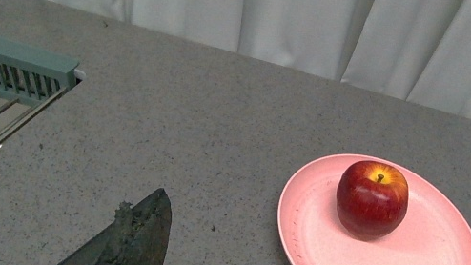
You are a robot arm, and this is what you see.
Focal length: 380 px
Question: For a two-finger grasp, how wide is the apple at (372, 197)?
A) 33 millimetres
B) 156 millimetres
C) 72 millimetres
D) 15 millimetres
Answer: C)

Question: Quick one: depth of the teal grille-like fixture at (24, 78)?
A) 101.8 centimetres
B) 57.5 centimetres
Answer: B)

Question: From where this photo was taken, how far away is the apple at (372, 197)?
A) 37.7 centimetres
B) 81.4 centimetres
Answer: A)

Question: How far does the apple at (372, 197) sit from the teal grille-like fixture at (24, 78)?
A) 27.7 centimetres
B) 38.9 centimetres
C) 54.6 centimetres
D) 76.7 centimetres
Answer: C)

